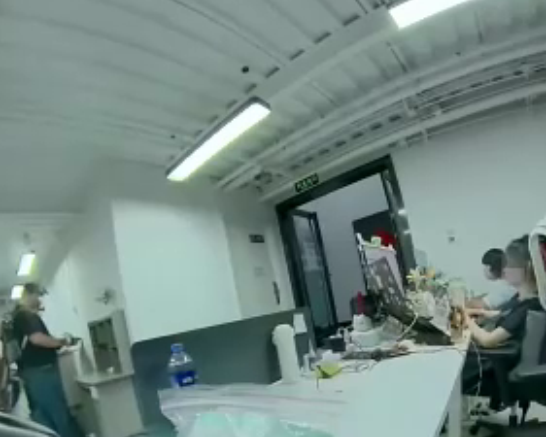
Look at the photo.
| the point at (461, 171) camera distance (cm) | 332 |
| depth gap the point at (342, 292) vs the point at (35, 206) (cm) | 143 |
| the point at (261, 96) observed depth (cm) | 262 |
